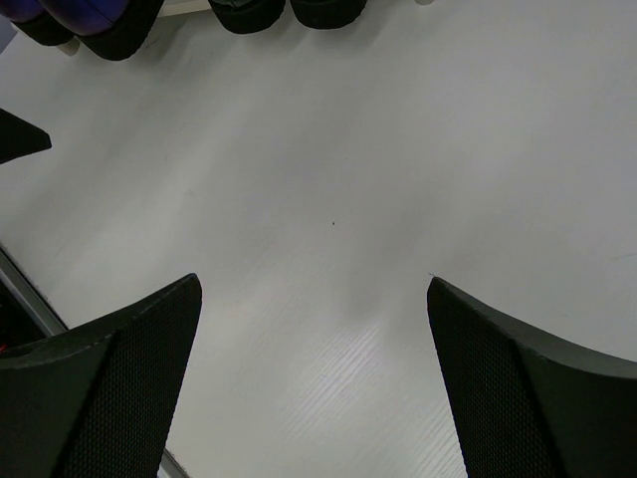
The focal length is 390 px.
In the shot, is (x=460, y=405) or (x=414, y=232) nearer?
(x=460, y=405)

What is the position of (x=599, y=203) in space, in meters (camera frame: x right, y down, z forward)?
(0.253, -0.032, 0.349)

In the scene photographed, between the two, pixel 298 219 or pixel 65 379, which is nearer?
pixel 65 379

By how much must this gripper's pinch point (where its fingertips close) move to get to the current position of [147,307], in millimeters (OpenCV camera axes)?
(-46, 1, -40)

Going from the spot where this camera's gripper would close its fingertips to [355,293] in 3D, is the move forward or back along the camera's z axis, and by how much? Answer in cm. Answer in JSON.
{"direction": "forward", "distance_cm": 23.6}

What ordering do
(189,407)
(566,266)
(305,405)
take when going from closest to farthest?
1. (566,266)
2. (305,405)
3. (189,407)

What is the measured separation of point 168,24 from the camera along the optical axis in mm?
490

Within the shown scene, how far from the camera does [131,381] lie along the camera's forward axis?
0.10m

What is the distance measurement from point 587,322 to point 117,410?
37.5cm

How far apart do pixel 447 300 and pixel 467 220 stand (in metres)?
0.26

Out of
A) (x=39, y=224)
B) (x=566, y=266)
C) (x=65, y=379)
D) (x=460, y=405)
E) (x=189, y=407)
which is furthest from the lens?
(x=39, y=224)

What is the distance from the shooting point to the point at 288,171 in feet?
1.38

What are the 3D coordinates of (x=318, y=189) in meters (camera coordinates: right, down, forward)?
(-0.002, -0.051, 0.411)

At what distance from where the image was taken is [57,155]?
50.0cm

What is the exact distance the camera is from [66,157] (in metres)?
0.50

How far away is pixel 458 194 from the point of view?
37.8 centimetres

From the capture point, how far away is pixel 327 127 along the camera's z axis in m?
0.42

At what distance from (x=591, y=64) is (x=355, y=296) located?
0.32m

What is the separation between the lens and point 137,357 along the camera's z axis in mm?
100

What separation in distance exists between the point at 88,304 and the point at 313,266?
27.7cm

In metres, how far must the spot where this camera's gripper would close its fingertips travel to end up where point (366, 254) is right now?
0.24

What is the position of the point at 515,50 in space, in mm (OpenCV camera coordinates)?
(196, -189, 388)

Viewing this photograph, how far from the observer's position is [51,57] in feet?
1.73

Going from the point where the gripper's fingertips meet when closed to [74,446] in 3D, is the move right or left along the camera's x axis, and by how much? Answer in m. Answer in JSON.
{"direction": "left", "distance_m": 0.045}

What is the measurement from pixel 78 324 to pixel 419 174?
1.390 ft

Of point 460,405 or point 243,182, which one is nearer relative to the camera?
point 460,405

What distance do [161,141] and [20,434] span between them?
451 mm
